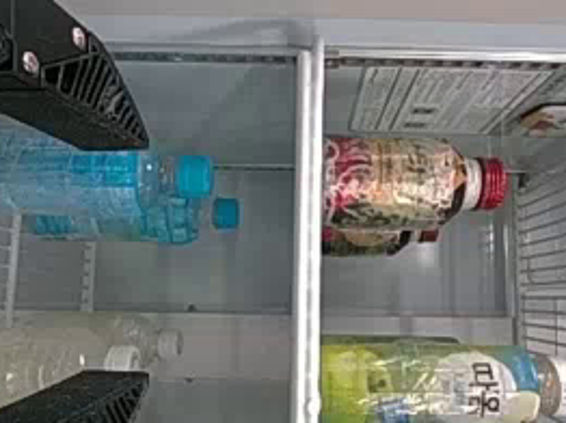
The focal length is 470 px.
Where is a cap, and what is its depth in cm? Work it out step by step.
Position in the image: (195, 178)
Opposite edges: (194, 156), (194, 197)
Apparent size = 197 − 156 = 41 px
Real size ≈ 2.9 cm
Depth = focal length × real size ÷ apparent size = 470 × 2.9 ÷ 41 = 33.2 cm
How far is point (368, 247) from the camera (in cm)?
46.9
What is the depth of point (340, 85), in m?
0.376
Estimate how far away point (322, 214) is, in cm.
31.3
